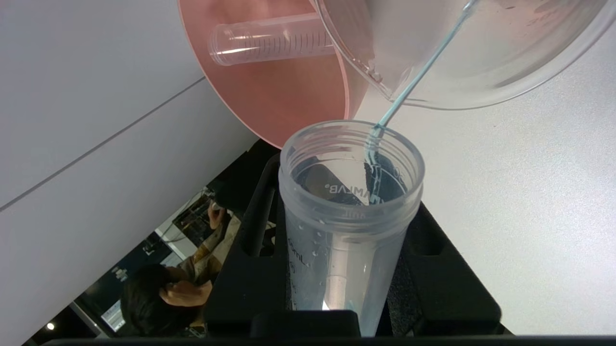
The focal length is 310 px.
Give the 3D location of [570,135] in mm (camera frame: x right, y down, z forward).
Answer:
(157, -21, 181)

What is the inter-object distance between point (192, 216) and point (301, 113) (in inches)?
76.83

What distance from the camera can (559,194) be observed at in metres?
0.209

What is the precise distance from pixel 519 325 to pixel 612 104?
280 millimetres

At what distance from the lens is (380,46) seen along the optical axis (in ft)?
0.755

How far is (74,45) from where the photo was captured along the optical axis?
243mm

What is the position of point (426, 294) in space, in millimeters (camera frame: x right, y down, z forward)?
(27, 27, 68)

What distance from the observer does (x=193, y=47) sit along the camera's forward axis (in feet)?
0.788

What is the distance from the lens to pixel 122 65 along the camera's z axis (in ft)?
0.965

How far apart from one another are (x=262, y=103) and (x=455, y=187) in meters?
0.183

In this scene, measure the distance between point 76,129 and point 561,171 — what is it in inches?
15.95

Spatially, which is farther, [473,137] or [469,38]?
[473,137]

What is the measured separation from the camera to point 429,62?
21.2cm

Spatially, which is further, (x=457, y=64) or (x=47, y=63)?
(x=47, y=63)

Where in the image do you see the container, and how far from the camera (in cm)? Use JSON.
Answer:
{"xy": [462, 58], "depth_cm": 19.5}

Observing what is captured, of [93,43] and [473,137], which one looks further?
[93,43]

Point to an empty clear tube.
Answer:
[272, 44]

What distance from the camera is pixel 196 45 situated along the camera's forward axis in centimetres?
24.0

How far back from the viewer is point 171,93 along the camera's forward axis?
0.384m
